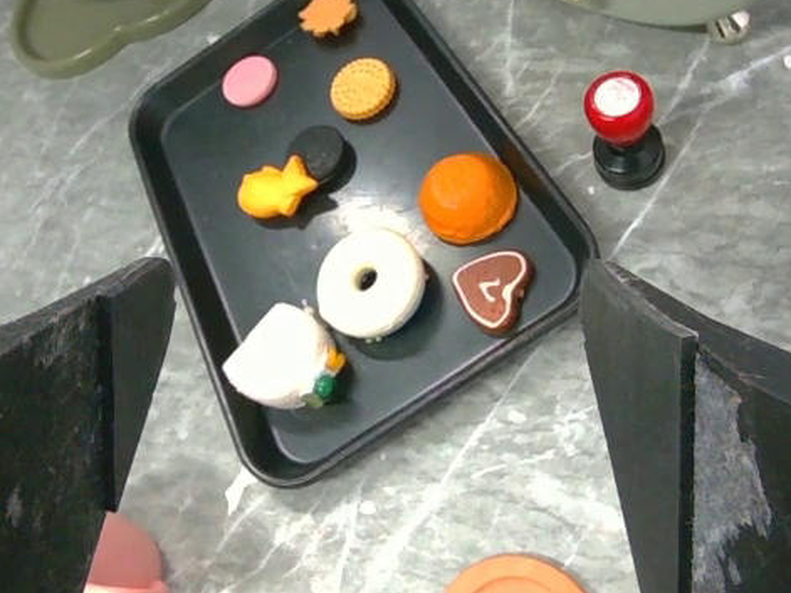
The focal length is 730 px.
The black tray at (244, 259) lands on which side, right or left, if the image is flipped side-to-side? right
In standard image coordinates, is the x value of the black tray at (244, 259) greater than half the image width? no
